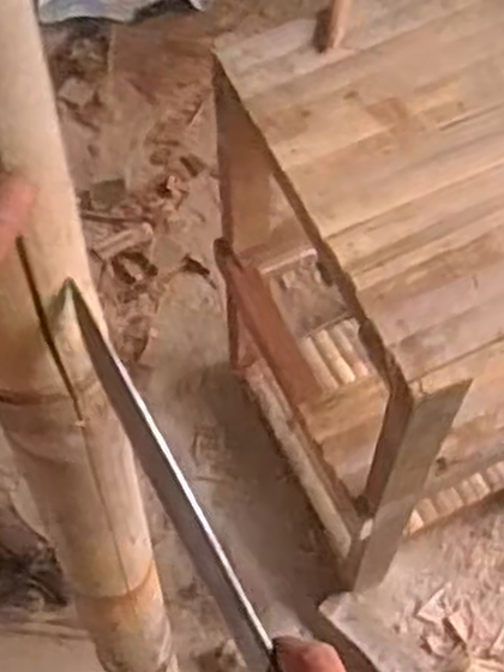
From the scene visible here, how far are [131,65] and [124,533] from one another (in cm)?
150.0

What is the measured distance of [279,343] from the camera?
119.7cm

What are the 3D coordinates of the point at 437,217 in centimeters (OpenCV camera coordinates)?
(16.9, -10.6, 86.5)

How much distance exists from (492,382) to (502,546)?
0.413m

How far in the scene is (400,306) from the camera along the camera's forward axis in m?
0.826

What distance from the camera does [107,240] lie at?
1.810m

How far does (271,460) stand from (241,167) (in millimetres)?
568

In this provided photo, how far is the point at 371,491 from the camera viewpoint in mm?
1063

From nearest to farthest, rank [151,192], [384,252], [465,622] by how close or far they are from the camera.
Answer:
[384,252]
[465,622]
[151,192]

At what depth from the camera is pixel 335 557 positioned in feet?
4.705

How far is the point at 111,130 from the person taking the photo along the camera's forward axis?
6.314 ft

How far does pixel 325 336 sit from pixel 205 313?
0.221 meters

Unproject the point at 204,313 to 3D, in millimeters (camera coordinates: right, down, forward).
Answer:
(-84, -36, 1668)

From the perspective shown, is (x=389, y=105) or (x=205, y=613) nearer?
(x=389, y=105)

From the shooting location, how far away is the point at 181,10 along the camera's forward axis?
74.86 inches

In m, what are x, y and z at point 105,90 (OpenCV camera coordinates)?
(-0.296, -0.488, 1.923)

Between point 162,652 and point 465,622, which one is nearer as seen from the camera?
point 162,652

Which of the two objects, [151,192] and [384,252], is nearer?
[384,252]

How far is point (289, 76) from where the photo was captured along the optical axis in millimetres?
947

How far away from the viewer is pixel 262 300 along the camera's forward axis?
123.5cm

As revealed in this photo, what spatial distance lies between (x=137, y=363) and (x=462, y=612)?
679 mm

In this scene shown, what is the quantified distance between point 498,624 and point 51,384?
1.187 meters

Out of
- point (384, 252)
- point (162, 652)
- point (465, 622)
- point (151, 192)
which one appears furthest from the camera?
point (151, 192)
